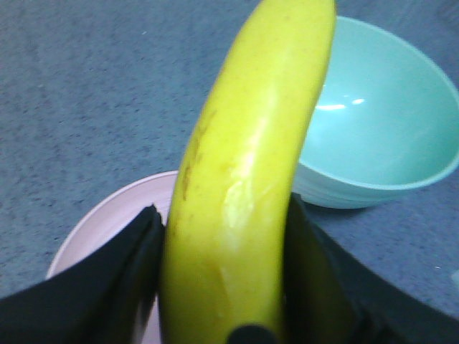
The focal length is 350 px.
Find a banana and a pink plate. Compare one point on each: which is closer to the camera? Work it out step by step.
Banana: at (220, 282), depth ≈ 9.6 cm
Pink plate: at (115, 211), depth ≈ 27.3 cm
Comparison: 9.6 < 27.3
Answer: banana
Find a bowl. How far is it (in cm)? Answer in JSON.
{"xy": [381, 141], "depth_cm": 35.1}
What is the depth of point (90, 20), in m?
0.437
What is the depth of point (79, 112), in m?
0.351
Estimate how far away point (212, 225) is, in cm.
9.9
